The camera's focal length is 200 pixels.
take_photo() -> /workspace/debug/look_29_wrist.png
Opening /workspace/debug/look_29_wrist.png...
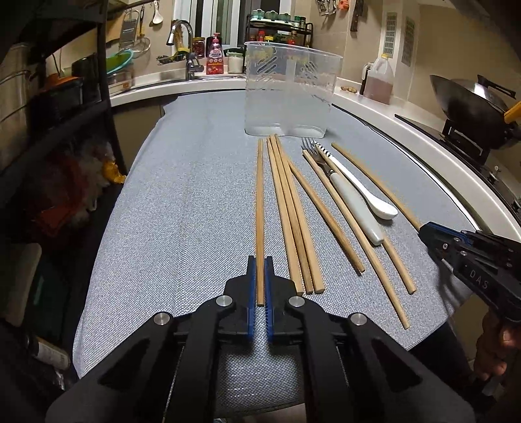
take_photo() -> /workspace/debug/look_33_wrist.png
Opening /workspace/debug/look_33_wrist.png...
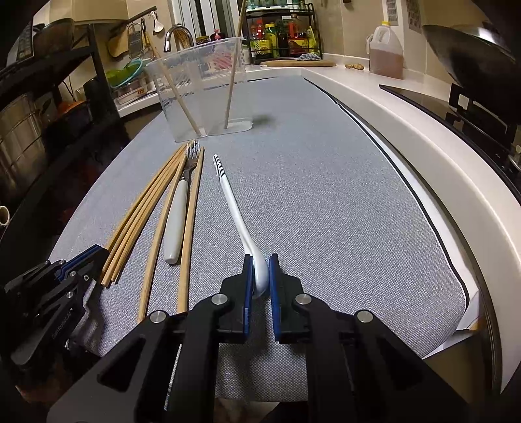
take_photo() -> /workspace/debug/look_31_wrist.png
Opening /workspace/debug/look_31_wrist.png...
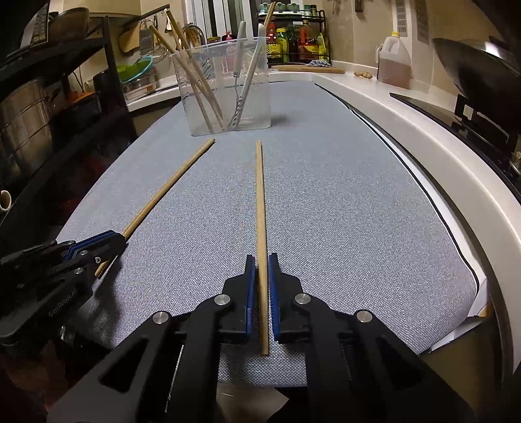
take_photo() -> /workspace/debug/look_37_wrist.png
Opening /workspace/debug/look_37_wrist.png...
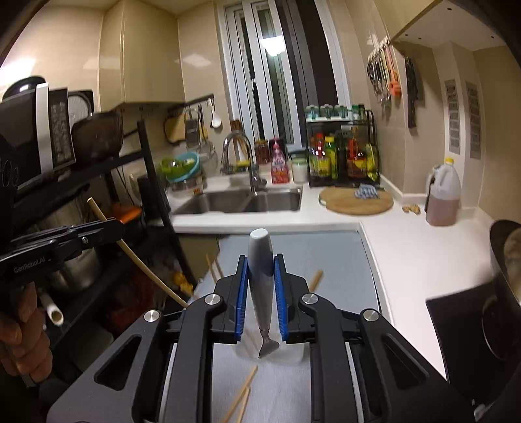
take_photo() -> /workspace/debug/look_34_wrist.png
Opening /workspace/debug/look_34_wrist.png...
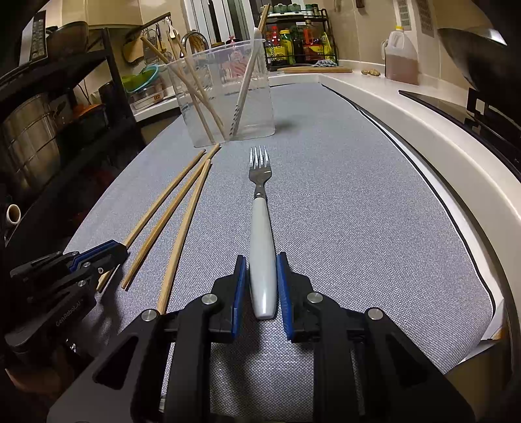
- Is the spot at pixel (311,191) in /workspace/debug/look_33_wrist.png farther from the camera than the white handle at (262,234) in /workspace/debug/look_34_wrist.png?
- Yes.
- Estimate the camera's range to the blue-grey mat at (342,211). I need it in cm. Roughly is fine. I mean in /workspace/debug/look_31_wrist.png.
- 16 centimetres.
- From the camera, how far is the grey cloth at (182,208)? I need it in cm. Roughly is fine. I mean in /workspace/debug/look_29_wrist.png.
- 17 centimetres.
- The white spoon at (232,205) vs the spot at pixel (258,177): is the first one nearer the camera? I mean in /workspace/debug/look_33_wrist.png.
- Yes.
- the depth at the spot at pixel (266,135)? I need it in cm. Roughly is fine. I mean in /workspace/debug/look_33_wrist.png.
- 28 centimetres.
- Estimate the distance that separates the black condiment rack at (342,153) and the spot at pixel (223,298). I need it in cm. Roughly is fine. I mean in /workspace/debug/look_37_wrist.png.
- 111 centimetres.
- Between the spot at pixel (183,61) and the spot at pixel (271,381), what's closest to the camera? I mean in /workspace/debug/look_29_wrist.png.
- The spot at pixel (271,381).
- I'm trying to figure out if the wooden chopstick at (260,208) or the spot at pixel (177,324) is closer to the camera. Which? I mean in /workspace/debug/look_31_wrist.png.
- The spot at pixel (177,324).
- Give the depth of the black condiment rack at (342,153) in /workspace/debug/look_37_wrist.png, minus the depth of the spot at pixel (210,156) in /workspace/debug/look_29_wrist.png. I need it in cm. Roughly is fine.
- 77 centimetres.
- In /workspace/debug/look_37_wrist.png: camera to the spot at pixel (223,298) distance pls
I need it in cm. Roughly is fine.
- 8 centimetres.
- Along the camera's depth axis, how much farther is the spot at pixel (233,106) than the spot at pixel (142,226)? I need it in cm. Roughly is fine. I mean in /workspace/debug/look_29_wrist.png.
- 31 centimetres.
